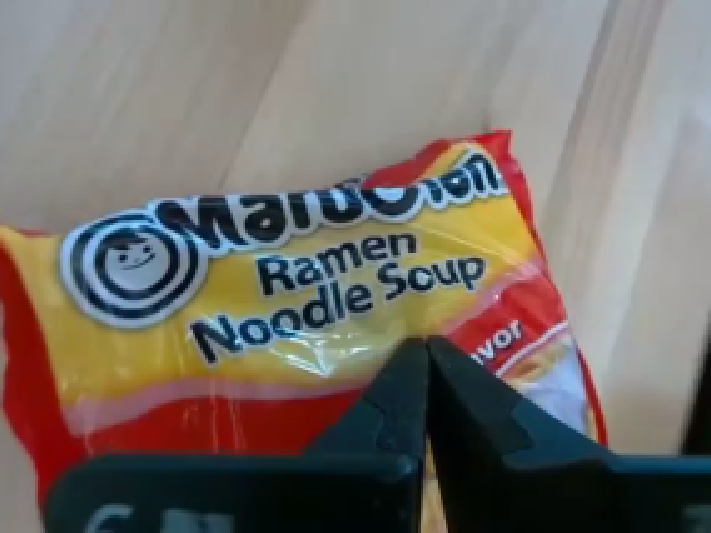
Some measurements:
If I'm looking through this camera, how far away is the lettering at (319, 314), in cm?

11.1

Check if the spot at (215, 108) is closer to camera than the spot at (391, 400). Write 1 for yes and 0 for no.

0

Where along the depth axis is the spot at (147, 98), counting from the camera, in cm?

12.0

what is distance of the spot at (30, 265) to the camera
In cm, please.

10.2

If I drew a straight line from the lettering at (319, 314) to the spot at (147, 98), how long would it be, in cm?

6.8

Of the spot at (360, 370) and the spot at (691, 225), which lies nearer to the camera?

spot at (360, 370)

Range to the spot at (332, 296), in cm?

11.3

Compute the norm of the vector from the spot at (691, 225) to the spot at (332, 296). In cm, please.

14.8

